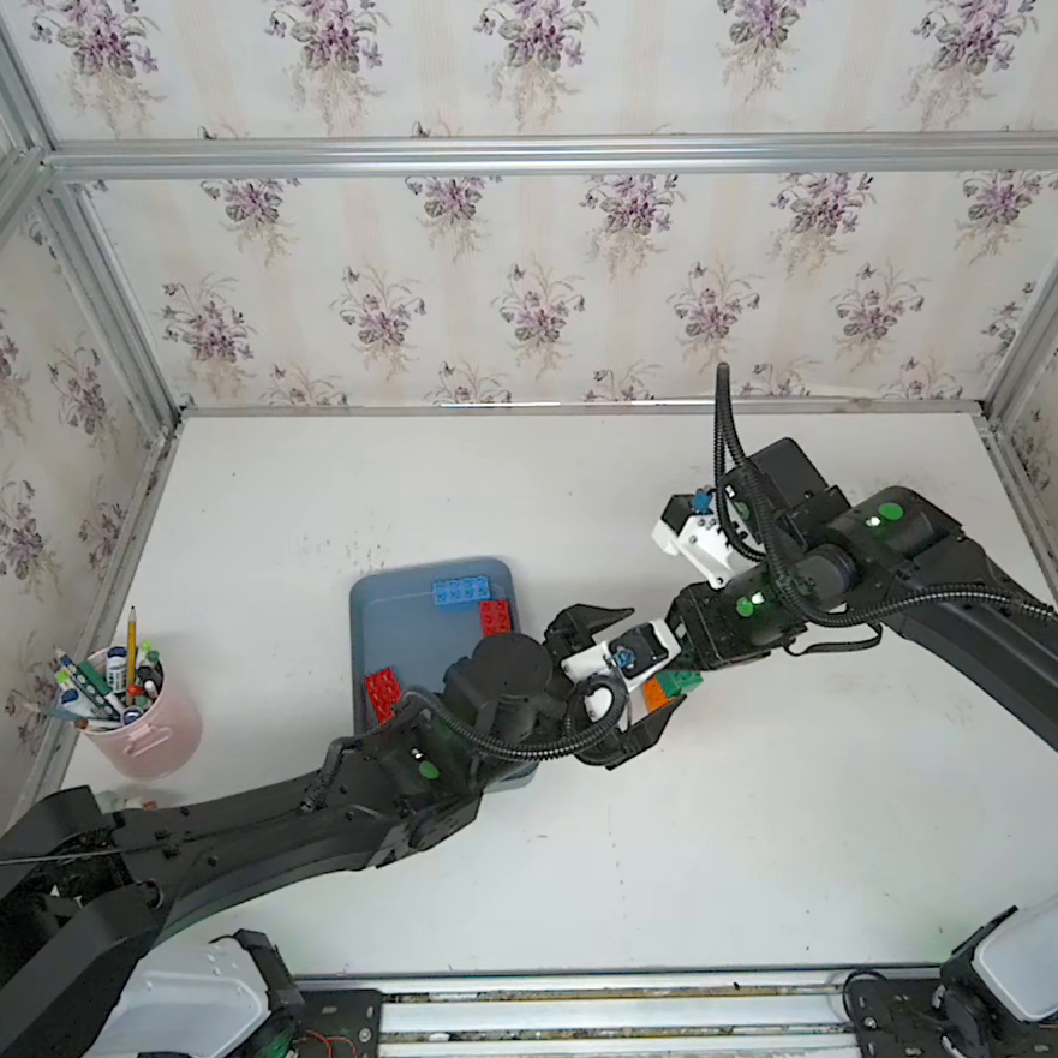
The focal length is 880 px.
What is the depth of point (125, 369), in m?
1.169
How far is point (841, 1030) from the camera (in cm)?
76.1
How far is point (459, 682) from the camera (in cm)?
59.1
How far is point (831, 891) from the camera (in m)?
0.829
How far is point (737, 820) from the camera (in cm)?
87.7
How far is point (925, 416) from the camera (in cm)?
125.2
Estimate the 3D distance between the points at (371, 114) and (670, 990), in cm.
93.2
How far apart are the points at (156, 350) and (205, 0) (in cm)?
47.6
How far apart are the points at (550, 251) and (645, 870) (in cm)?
72.6
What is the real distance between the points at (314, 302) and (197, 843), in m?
0.822
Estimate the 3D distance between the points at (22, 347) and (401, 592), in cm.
49.3
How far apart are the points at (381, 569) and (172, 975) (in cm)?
56.6
